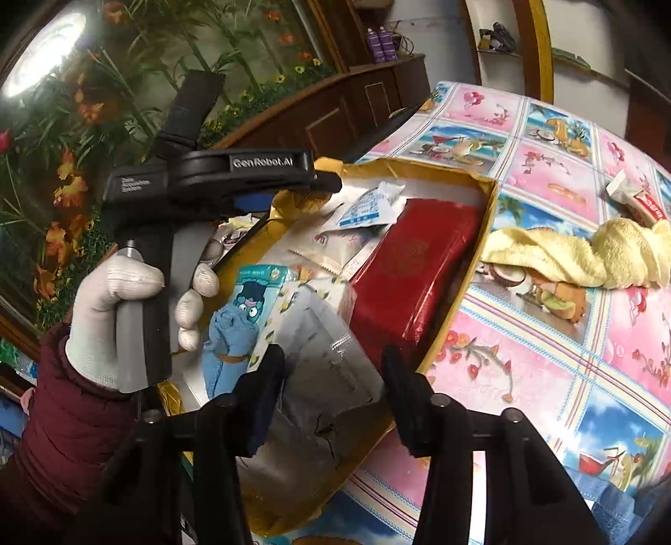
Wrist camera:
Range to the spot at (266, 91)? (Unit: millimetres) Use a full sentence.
Seen from the camera, the spot at (266, 91) lies at a depth of 803 mm.
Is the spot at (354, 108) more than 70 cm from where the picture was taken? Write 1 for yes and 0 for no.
1
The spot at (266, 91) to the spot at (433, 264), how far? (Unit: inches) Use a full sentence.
The segment joining the spot at (266, 91) and the spot at (433, 264) has a length of 41.3 in.
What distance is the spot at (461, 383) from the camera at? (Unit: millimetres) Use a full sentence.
The distance between the lens and the spot at (461, 383) is 142 mm.
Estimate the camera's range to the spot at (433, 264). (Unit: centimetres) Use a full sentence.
The depth of the spot at (433, 264) is 16.2 cm.
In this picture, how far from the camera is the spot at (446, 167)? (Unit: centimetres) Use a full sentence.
From where the picture was taken, the spot at (446, 167) is about 19.4 cm away.
